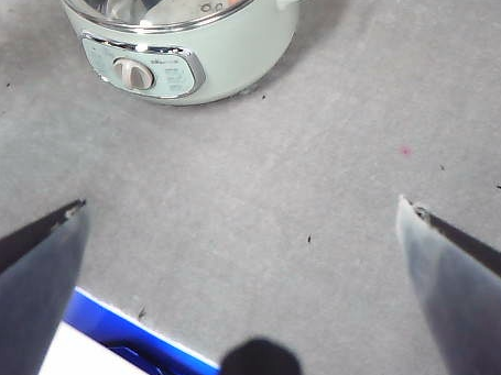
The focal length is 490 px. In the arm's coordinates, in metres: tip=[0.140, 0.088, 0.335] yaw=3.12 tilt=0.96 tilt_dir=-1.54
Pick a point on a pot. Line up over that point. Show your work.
Pot: at (223, 58)
Where the gripper would land: (276, 370)
Offset right in the image ≈ -0.043 m
Offset up in the image ≈ 0.250 m
Image right, in the arm's axes = (cos(yaw), sin(yaw)) = (cos(3.12), sin(3.12)) = (-1.000, 0.022)
Image up, in the arm's axes = (-sin(yaw), cos(yaw)) = (-0.022, -1.000)
Move = offset right × image right + offset up × image up = -0.043 × (-1.000, 0.022) + 0.250 × (-0.022, -1.000) = (0.037, -0.251) m
New position = tip + move = (0.140, 0.088) + (0.037, -0.251) = (0.177, -0.163) m
Distance to move = √(0.037² + (-0.251)²) = 0.254 m
Lined up before moving (within 0.02 m)? 0.254 ≥ 0.02, so no
